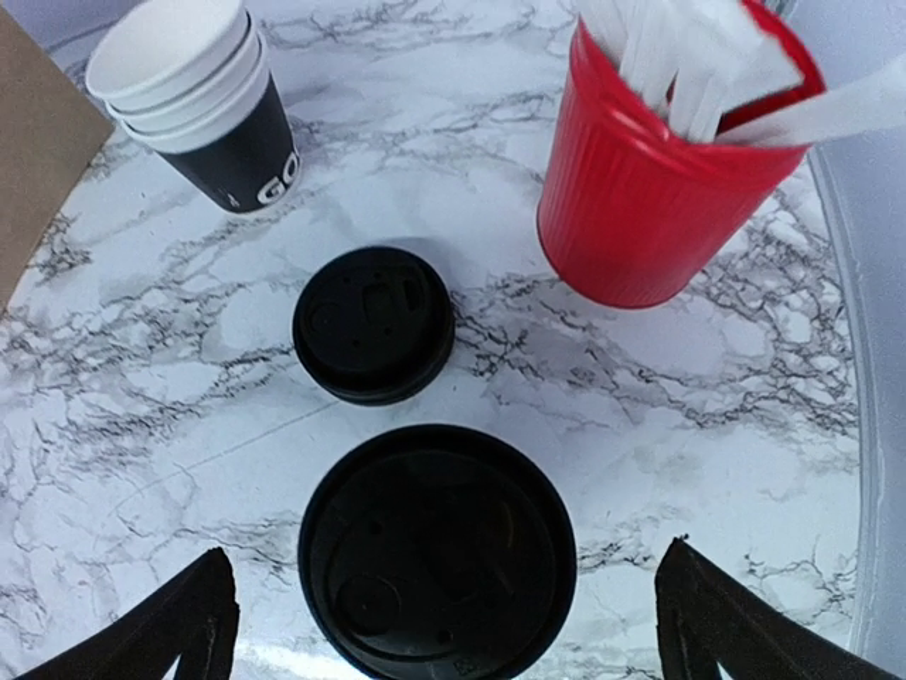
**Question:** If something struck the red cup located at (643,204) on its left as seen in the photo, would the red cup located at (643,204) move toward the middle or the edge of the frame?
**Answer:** the edge

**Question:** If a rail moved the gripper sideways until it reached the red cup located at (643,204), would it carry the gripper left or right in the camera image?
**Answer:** right

